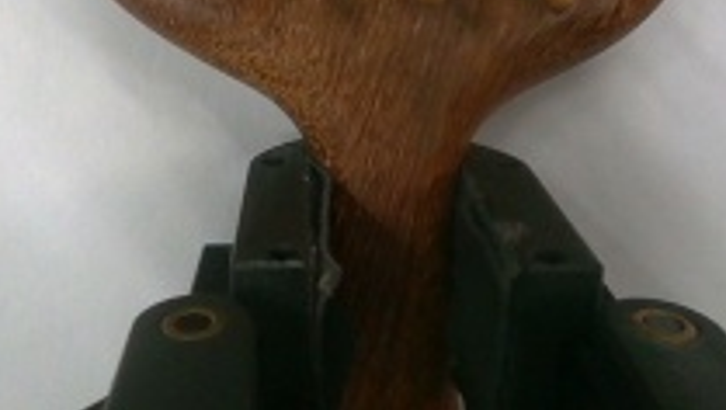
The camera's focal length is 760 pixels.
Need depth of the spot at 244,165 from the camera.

4.1 inches.

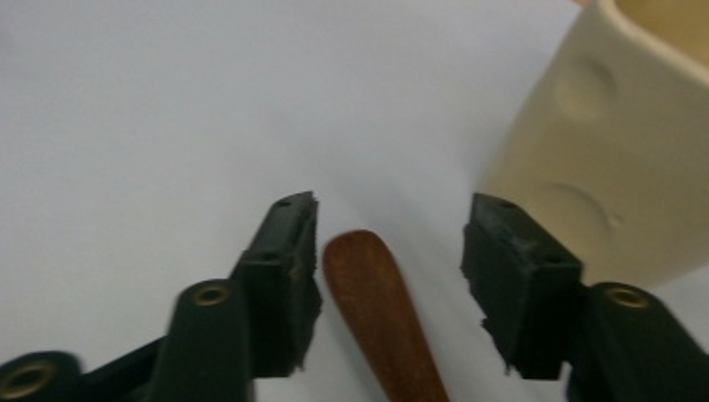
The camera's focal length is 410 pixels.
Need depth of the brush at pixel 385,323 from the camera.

6.1 inches.

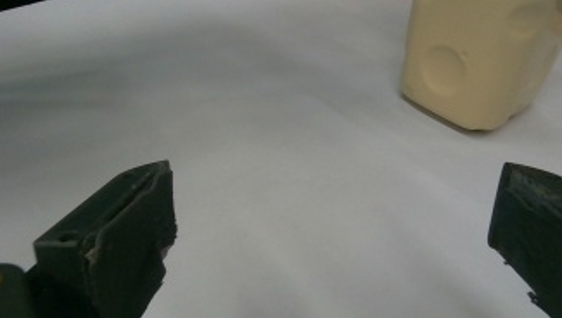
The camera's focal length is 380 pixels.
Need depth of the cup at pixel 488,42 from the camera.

8.2 inches.

